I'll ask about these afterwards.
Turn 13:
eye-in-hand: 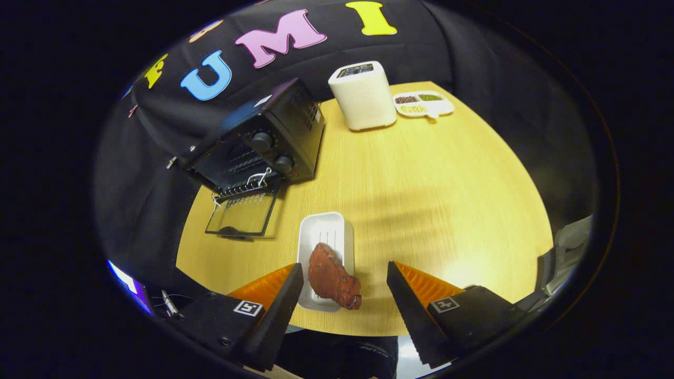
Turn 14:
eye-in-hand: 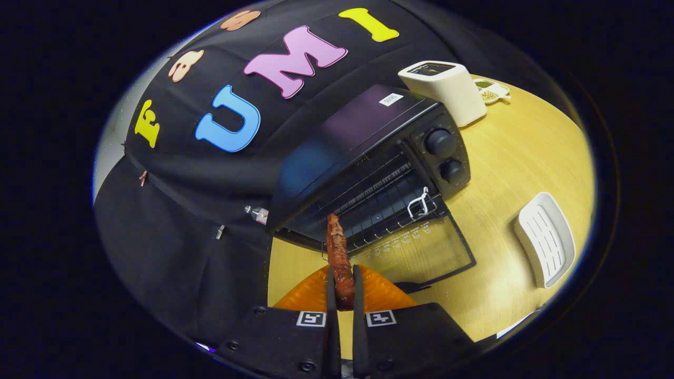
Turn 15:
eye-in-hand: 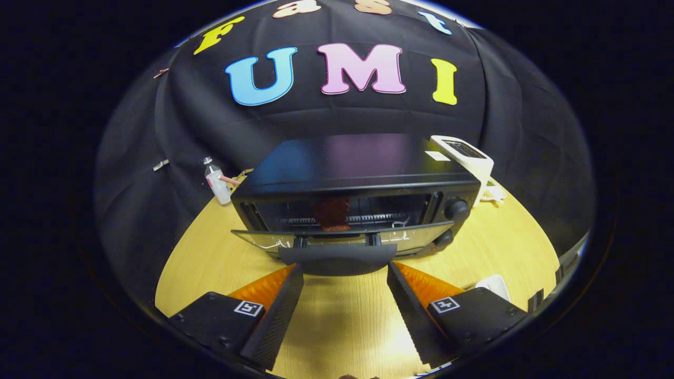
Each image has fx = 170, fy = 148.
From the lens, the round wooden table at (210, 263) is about 296 millimeters away.
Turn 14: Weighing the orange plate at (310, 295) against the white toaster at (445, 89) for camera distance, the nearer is the orange plate.
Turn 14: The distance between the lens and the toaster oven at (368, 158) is 187 millimeters.
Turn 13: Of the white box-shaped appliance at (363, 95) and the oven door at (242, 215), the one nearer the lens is the white box-shaped appliance.
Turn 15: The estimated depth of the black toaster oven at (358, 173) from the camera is 204 millimeters.
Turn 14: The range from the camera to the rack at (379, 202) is 344 millimeters.
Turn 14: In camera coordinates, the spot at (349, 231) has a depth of 362 millimeters.
